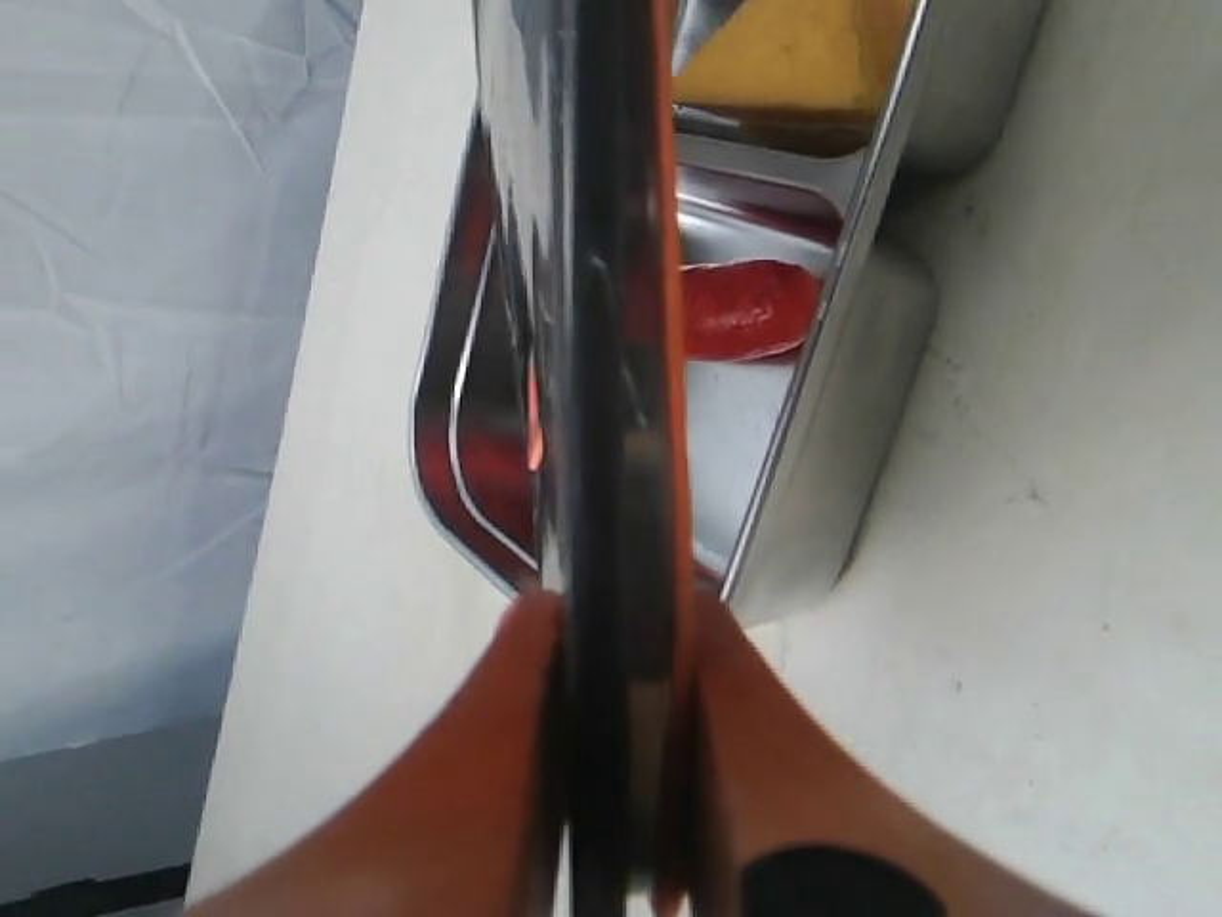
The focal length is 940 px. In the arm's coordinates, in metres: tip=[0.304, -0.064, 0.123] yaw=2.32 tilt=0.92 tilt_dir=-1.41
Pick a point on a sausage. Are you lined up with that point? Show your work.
Sausage: pixel (749, 312)
Where the gripper would land if it went straight down: (1063, 603)
Offset right in the image ≈ -0.071 m
Offset up in the image ≈ 0.074 m
Image right, in the arm's axes = (cos(yaw), sin(yaw)) = (cos(2.32), sin(2.32)) = (-0.681, 0.732)
Image up, in the arm's axes = (-sin(yaw), cos(yaw)) = (-0.732, -0.681)
Move = offset right · image right + offset up · image up = -0.071 · (-0.681, 0.732) + 0.074 · (-0.732, -0.681) = (-0.006, -0.102) m
New position = tip + move = (0.304, -0.064) + (-0.006, -0.102) = (0.298, -0.166) m
Length of the move = √((-0.006)² + (-0.102)²) = 0.102 m
Lined up (within 0.02 m)? 0.102 ≥ 0.02, so no
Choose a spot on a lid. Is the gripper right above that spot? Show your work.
Lid: pixel (611, 287)
Where the gripper would land if it went straight down: (1063, 603)
Offset right in the image ≈ 0.035 m, after correcting for the viewing angle (in raw pixels, the point is left of the landing spot)
Offset up in the image ≈ 0.037 m
Image right, in the arm's axes = (cos(yaw), sin(yaw)) = (cos(2.32), sin(2.32)) = (-0.681, 0.732)
Image up, in the arm's axes = (-sin(yaw), cos(yaw)) = (-0.732, -0.681)
Move = offset right · image right + offset up · image up = 0.035 · (-0.681, 0.732) + 0.037 · (-0.732, -0.681) = (-0.051, 0.000) m
New position = tip + move = (0.304, -0.064) + (-0.051, 0.000) = (0.253, -0.064) m
Length of the move = √((-0.051)² + 0.000²) = 0.051 m
Lined up (within 0.02 m)? 0.051 ≥ 0.02, so no
